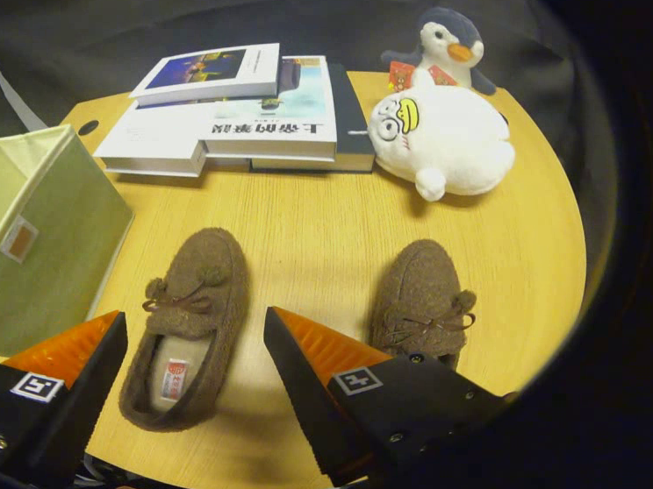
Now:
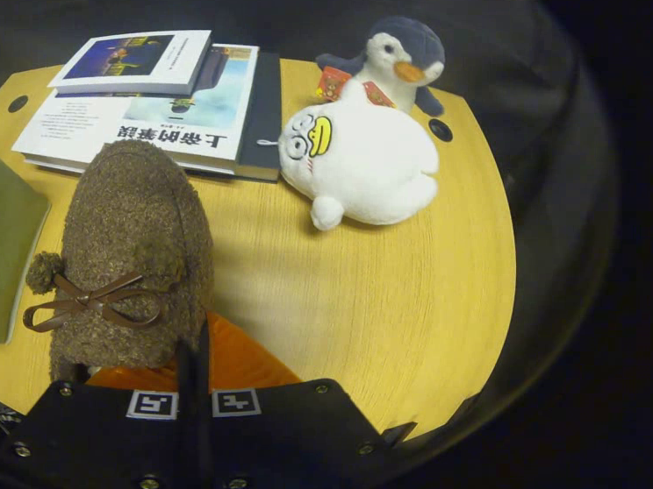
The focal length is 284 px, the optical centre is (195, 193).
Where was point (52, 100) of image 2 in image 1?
[132, 112]
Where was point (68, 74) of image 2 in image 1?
[149, 85]
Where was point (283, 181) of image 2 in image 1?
[378, 169]
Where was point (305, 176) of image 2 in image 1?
[403, 154]
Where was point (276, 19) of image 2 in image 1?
[331, 35]
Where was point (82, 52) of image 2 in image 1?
[158, 68]
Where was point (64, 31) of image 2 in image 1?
[129, 56]
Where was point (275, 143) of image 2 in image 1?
[364, 132]
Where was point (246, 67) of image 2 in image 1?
[319, 71]
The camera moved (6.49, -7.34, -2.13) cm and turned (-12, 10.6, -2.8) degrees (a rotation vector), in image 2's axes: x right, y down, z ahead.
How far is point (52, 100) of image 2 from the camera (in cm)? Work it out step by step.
Match in image 1: (132, 112)
Lens distortion: too large to triangulate
Estimated depth: about 39.6 cm
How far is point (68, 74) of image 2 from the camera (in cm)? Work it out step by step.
Match in image 1: (149, 85)
Lens distortion: too large to triangulate
Estimated depth: about 38.0 cm
